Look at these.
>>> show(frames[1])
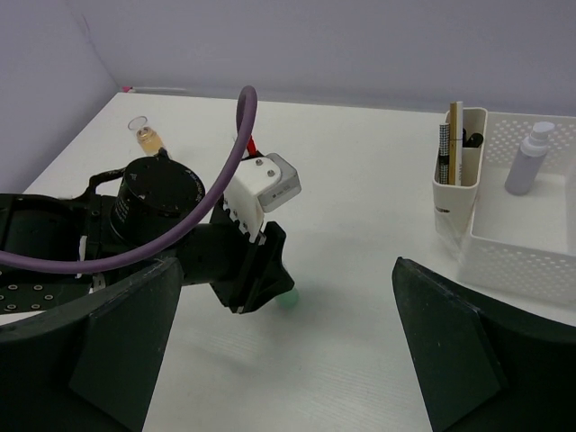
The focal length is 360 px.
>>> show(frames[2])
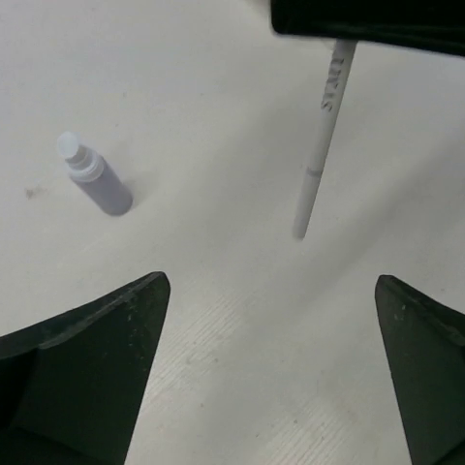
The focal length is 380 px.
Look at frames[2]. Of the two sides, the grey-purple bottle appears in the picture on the left.
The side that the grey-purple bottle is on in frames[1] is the right.
